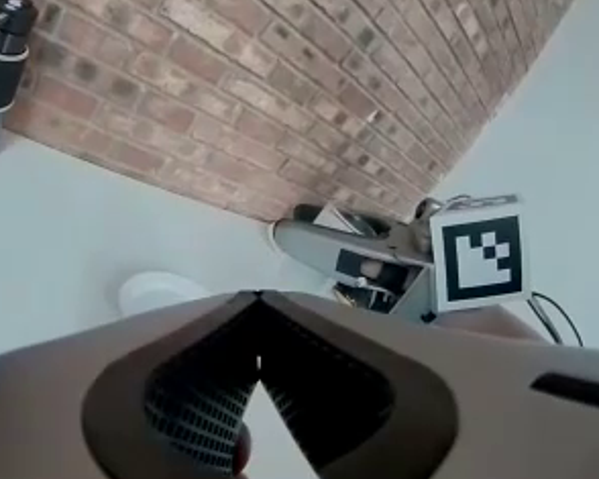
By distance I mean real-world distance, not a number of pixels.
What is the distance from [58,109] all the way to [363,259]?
0.542 metres

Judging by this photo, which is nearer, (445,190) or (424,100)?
(424,100)

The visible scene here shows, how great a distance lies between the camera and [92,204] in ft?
1.509

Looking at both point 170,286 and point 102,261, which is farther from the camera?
point 170,286

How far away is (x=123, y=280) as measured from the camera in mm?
428

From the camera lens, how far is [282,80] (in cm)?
54.9

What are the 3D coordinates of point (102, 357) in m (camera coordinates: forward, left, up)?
(0.067, 0.046, -0.031)

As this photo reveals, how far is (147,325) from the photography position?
8.6 cm

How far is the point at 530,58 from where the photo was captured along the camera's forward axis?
859 millimetres

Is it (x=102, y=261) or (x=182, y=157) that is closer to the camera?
(x=102, y=261)

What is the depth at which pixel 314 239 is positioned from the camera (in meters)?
0.241

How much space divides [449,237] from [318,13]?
1.624 ft

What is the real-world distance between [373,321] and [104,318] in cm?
39.4

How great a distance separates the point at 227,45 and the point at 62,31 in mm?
283

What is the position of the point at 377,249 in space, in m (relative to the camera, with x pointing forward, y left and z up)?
(0.233, -0.058, -0.009)

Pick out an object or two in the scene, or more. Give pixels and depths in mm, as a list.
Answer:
- dish (155,292): 448 mm

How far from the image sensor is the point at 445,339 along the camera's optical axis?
85mm

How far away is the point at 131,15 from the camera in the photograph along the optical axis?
34.3 centimetres
